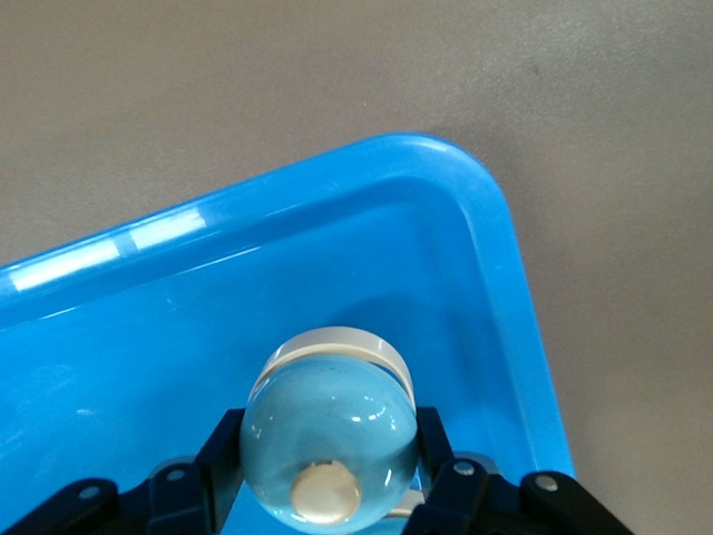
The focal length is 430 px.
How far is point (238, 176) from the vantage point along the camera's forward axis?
173 mm

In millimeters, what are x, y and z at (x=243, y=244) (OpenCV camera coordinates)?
(-45, -10, 168)

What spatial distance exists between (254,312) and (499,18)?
146mm

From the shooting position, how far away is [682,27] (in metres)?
0.15

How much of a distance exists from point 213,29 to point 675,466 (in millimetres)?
267

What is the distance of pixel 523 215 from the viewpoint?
0.17 metres

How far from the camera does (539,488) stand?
0.10 metres

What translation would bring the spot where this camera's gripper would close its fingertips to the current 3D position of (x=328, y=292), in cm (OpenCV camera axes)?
(-0.2, -5.0, 1.1)

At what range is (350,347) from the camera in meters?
0.14

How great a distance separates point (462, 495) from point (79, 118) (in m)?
0.19

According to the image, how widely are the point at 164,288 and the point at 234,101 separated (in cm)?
8.1

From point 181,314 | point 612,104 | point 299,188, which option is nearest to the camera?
point 299,188

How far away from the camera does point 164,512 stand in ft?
0.31

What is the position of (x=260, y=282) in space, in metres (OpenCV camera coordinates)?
(-0.040, 0.006, 0.176)

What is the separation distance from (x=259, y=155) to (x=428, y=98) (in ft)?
0.23

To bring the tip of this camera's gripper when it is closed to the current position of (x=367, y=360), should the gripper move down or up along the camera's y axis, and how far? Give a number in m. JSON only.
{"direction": "up", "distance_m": 0.030}

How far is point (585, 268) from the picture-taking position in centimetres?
17.3

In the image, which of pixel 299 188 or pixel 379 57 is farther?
pixel 379 57

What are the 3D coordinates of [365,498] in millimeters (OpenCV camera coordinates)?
(2, 65, 121)

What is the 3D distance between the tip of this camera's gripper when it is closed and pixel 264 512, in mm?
75

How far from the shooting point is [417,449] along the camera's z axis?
0.13m

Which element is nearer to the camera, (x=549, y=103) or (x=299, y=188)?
(x=299, y=188)

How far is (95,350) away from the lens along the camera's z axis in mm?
187

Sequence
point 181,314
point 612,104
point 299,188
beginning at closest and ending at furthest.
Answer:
point 299,188
point 612,104
point 181,314

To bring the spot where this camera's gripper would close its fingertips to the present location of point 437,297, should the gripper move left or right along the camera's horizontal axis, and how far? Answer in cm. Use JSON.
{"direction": "right", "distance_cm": 4.2}

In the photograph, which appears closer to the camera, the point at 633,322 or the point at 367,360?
the point at 367,360

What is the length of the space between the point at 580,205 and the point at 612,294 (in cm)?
4.0
